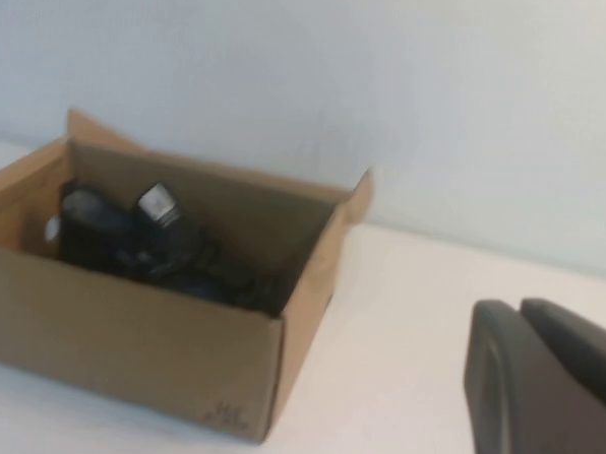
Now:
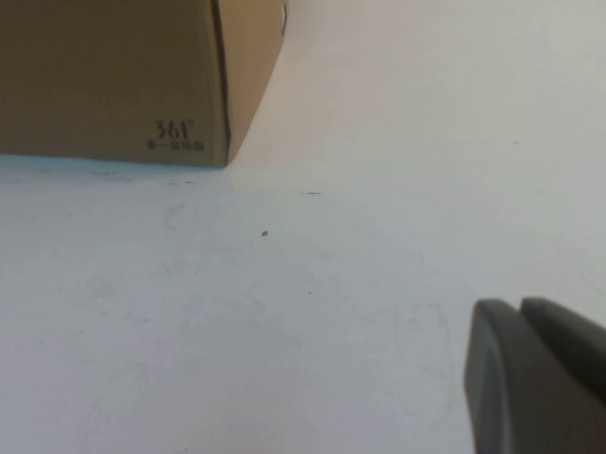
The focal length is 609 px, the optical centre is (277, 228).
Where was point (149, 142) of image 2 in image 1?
[207, 414]
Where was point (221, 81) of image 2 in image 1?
[273, 388]
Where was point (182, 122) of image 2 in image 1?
[236, 407]
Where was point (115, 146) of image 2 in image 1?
[179, 410]
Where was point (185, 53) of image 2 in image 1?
[251, 367]
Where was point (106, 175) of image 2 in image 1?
[167, 432]
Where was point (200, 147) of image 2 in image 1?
[246, 427]
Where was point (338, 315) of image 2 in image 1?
out of view
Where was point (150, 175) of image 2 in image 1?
[202, 439]
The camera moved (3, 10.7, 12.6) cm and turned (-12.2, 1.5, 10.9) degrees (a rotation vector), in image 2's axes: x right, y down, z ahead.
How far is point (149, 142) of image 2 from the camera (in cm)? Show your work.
In image 1: (207, 414)
Lens distortion: small
Corrected for the turn = (207, 414) rotated by (12.2, -1.5, -10.9) degrees = (217, 291)
Parallax in y = 291 - 142 = 149 px
Pixels from centre = 291 - 228 = 63 px
Depth = (focal length · move down - pixels from centre · move ahead) / parallax = (609 · 10.7 - 63 · 12.6) / 149 = (6516.3 - 793.8) / 149 = 5722.5 / 149 = 38.4 cm
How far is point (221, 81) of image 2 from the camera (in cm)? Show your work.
In image 1: (273, 388)
Lens distortion: small
Corrected for the turn = (273, 388) rotated by (12.2, -1.5, -10.9) degrees = (275, 255)
Parallax in y = 255 - 81 = 174 px
Pixels from centre = 255 - 228 = 27 px
Depth = (focal length · move down - pixels from centre · move ahead) / parallax = (609 · 10.7 - 27 · 12.6) / 174 = (6516.3 - 340.2) / 174 = 6176.1 / 174 = 35.5 cm
